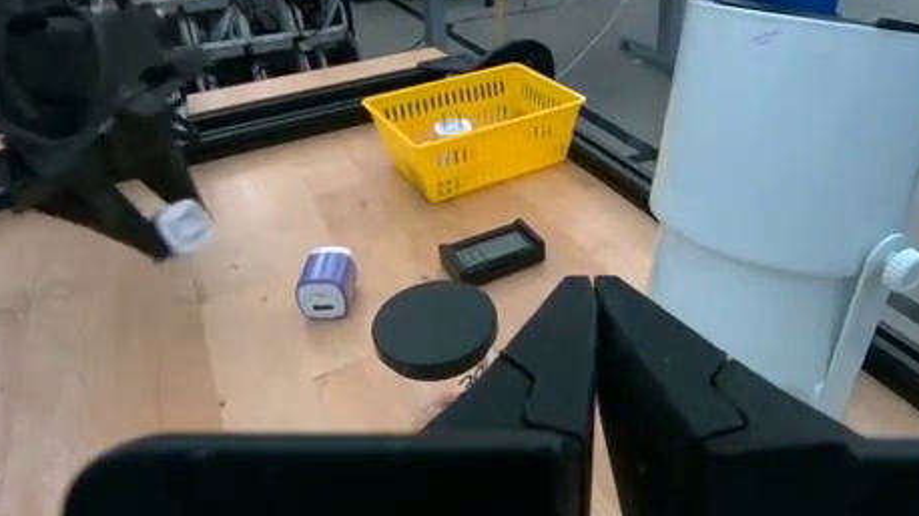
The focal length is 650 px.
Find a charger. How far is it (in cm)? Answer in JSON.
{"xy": [183, 227], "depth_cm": 39.2}
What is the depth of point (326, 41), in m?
2.108
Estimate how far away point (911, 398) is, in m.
0.323
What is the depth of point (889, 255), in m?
0.238
